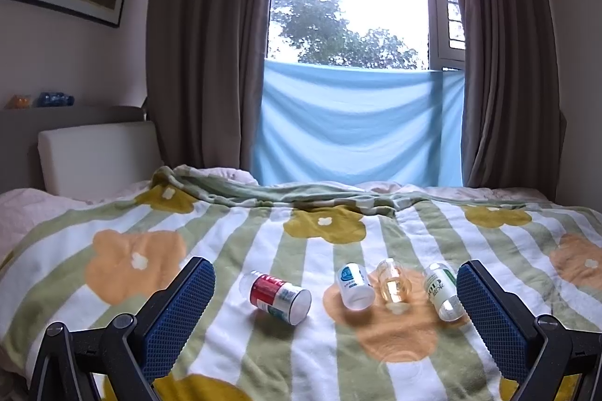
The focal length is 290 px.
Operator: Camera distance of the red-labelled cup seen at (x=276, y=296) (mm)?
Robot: 441 mm from the camera.
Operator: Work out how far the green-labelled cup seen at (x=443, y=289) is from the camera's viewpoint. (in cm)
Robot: 45.1 cm, roughly.
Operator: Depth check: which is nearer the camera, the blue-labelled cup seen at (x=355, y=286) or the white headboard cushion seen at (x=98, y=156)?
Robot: I'd say the blue-labelled cup.
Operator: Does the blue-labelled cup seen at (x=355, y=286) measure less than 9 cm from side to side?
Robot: Yes
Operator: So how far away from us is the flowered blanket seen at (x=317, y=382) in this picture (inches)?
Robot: 12.4 in.
